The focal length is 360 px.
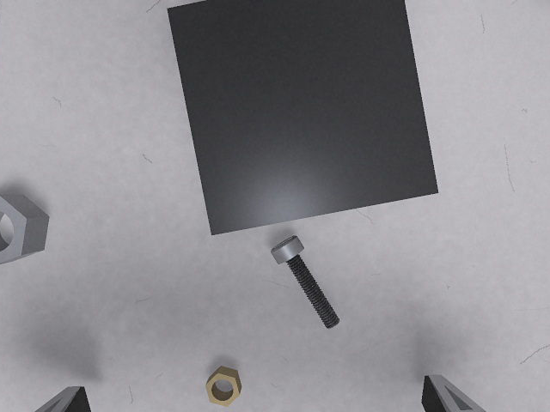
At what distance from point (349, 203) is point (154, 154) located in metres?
0.06

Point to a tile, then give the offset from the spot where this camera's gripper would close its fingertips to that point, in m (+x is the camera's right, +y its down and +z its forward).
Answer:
(301,107), offset (0.014, -0.087, 0.001)

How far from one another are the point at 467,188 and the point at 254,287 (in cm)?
7.4

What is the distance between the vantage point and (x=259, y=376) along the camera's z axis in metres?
0.12

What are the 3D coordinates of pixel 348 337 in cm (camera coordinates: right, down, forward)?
(2.4, 4.2, 11.4)

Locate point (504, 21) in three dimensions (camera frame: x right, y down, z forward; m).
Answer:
(0.071, -0.057, 0.109)

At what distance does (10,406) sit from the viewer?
12.1 cm

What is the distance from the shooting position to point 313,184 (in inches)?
4.32

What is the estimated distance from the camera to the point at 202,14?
11.0 cm

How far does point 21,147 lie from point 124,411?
9.2 cm

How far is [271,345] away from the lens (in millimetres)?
116

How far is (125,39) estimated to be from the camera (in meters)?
0.12

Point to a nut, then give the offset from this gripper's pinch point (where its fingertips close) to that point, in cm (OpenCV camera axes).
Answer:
(219,394), offset (-1.2, 0.3, 0.7)

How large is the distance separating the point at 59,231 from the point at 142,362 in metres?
0.05

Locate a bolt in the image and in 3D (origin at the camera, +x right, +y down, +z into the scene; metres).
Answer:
[305, 278], at (0.009, 0.022, 0.108)

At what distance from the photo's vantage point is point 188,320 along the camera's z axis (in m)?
0.12

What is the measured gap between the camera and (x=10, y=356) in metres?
0.12
